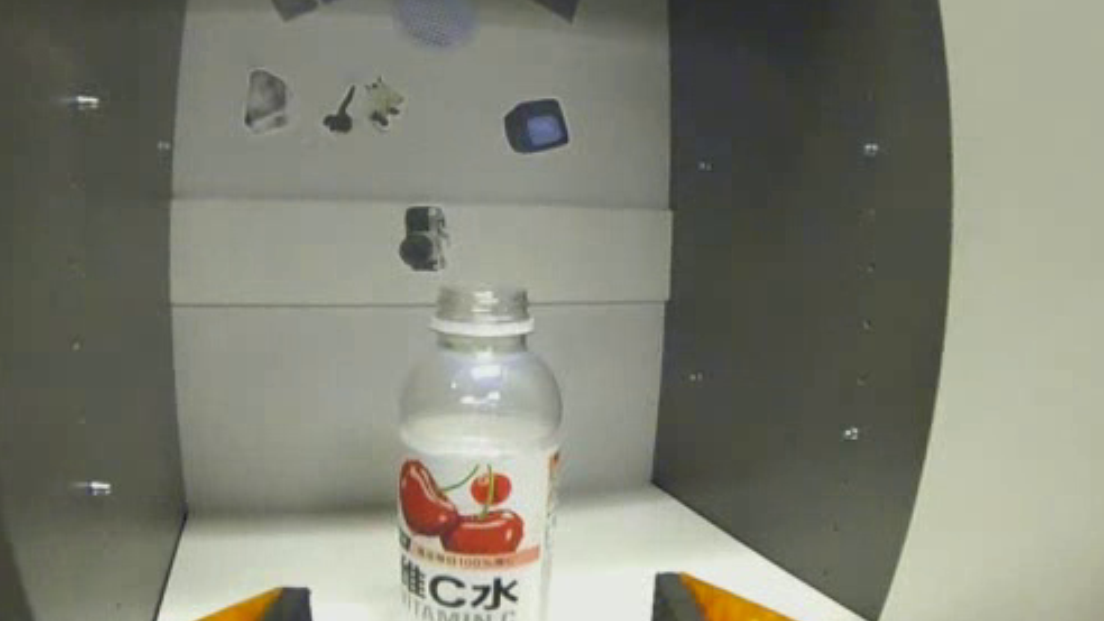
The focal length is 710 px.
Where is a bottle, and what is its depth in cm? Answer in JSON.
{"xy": [476, 494], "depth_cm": 24.1}
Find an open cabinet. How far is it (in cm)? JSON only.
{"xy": [102, 198], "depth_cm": 26.9}
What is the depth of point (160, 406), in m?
0.381
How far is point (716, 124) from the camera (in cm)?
45.0
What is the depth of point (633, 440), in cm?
51.3
